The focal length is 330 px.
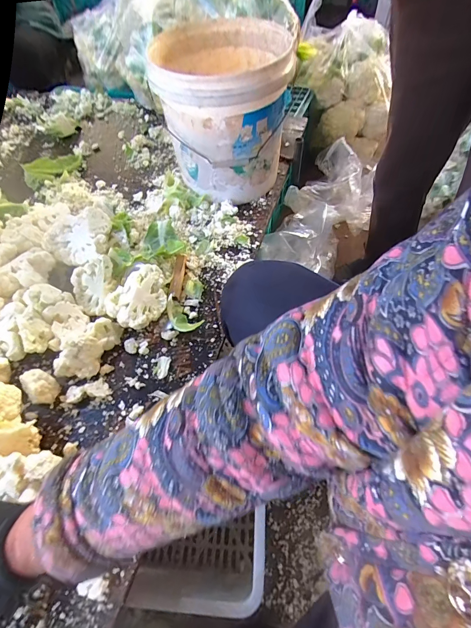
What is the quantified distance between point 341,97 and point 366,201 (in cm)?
55.5

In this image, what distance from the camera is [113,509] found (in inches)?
9.66

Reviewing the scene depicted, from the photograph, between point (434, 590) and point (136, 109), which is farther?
point (136, 109)

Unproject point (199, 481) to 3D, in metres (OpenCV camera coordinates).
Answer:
(-0.025, 0.120, 0.235)

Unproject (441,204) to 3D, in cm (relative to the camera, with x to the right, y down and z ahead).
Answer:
(57.9, -30.7, 92.1)

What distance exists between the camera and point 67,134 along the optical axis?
0.922 metres

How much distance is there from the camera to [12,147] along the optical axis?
908mm

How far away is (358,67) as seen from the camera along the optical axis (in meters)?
1.291

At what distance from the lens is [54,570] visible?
0.829 ft

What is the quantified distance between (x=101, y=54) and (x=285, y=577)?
1577 mm

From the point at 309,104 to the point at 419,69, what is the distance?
0.794 meters

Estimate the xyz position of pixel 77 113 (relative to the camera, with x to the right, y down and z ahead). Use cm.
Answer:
(-47.3, -59.9, 98.3)

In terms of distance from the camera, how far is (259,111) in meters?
0.567

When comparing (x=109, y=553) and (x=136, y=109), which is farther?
(x=136, y=109)

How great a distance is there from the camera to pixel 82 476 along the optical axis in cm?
26.7

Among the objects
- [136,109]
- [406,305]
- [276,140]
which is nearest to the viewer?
[406,305]

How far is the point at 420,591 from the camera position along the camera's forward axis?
178 mm

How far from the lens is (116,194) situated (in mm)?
773

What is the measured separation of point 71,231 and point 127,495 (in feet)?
1.777

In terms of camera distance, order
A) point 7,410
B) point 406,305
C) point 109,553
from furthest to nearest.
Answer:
point 7,410, point 109,553, point 406,305

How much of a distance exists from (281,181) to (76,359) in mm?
597

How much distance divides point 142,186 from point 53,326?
40.9cm

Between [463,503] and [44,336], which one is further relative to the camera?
[44,336]
